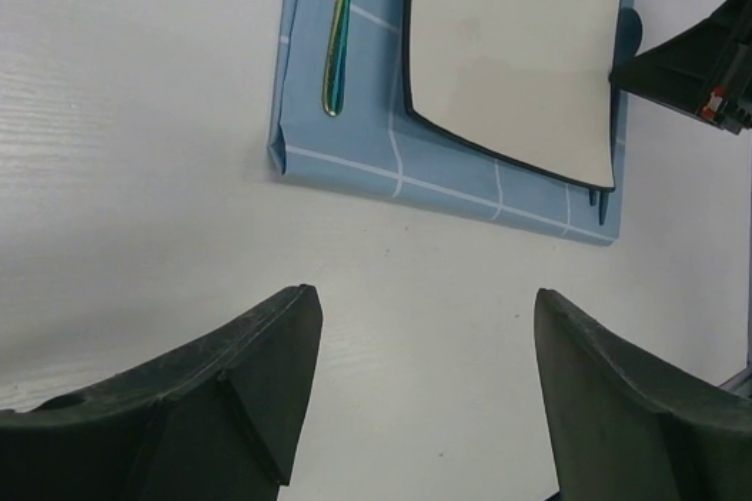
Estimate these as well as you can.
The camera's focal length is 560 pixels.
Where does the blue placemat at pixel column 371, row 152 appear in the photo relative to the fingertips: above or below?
above

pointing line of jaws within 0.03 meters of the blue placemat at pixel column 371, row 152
no

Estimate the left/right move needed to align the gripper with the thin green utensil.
left 0.049 meters

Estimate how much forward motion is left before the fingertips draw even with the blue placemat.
0.122 meters

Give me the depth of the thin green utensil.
0.265 meters

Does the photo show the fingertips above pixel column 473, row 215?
no

